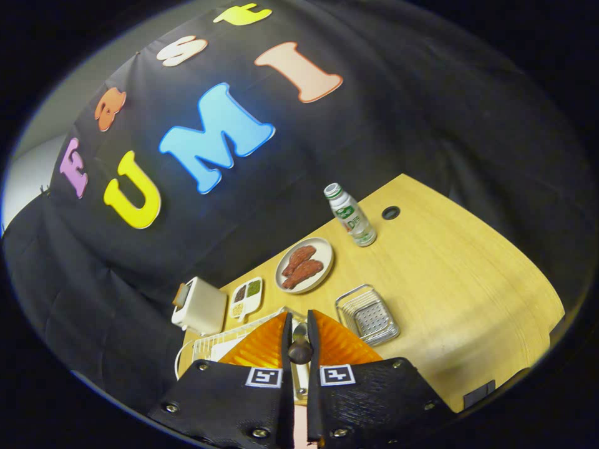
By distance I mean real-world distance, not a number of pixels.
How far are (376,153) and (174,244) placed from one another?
2.897ft

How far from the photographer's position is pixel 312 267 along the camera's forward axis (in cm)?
56.8

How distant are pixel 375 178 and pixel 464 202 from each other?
0.444 m

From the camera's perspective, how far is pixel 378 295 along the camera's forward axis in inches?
12.76

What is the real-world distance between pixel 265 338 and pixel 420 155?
815 millimetres

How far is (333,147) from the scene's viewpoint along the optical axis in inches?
24.39

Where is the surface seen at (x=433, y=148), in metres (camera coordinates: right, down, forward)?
(0.514, -0.344, 0.616)

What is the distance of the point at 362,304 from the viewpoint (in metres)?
0.354

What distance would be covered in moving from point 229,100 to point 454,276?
2.604 feet

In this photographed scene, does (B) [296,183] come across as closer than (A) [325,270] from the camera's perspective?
No

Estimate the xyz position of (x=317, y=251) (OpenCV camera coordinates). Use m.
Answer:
(0.055, 0.097, 0.630)

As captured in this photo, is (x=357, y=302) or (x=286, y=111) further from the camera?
(x=286, y=111)

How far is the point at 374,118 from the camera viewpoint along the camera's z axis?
56.3cm

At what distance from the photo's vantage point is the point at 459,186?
638 mm

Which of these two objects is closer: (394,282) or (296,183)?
(394,282)

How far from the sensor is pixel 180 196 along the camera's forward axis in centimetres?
65.3

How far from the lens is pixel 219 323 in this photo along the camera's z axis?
605 mm

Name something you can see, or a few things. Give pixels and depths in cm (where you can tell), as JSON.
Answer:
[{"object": "metal wire basket", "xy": [368, 315]}, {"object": "white wire dish rack", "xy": [206, 344]}, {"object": "white toaster", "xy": [199, 305], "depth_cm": 59.3}, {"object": "green label", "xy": [348, 211], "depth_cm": 46.1}, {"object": "spoon", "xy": [300, 352], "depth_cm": 8.1}, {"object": "small sauce tray", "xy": [246, 299], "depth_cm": 64.3}]
